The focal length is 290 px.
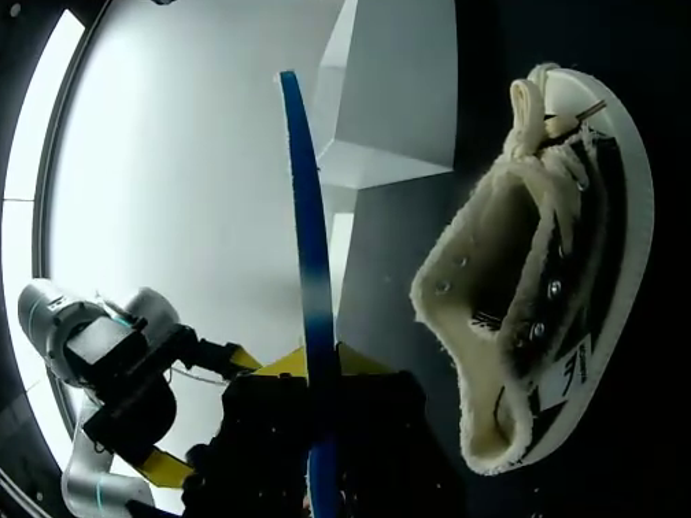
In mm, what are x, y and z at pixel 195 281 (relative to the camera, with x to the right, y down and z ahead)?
(-807, 131, 1412)

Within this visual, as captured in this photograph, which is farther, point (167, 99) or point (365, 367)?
point (167, 99)

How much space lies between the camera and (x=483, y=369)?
17.3 centimetres

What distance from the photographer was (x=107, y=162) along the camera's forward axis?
3.802 feet

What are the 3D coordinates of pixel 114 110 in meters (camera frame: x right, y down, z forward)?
(-1.340, -0.857, 1.115)

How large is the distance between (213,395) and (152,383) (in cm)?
159.1

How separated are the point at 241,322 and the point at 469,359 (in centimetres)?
152.9

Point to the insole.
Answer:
[305,262]

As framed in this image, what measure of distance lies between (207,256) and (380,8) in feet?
4.680

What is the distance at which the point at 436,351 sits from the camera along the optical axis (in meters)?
0.297

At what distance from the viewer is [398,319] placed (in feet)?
1.303

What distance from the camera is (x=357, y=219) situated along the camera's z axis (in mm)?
643

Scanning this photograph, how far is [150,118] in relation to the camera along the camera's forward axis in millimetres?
1192

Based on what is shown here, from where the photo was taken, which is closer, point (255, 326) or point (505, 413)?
point (505, 413)

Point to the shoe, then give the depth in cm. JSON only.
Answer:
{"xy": [531, 315], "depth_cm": 8.9}

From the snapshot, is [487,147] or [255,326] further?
[255,326]

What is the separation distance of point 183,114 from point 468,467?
5.682 ft

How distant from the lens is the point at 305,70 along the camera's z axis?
53.10 inches

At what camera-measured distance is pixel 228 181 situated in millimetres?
1370
